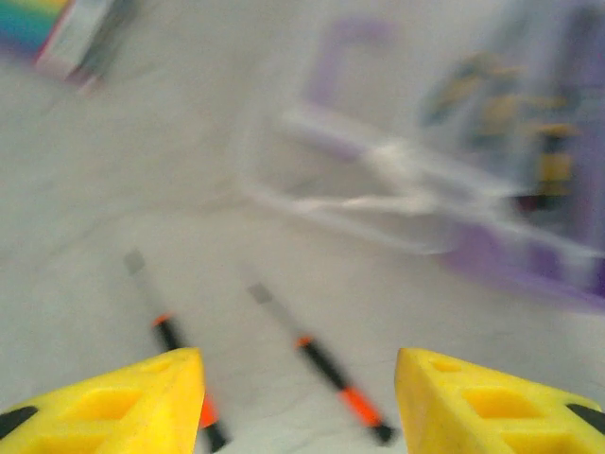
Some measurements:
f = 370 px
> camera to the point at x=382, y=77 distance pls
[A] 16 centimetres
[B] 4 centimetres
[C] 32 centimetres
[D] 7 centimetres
[C] 32 centimetres
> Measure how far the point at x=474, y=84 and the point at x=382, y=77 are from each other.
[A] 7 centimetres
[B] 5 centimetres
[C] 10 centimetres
[C] 10 centimetres
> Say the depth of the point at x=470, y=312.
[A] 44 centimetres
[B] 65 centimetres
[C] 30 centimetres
[C] 30 centimetres
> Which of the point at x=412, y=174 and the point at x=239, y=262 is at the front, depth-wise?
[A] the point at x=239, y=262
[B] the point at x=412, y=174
[B] the point at x=412, y=174
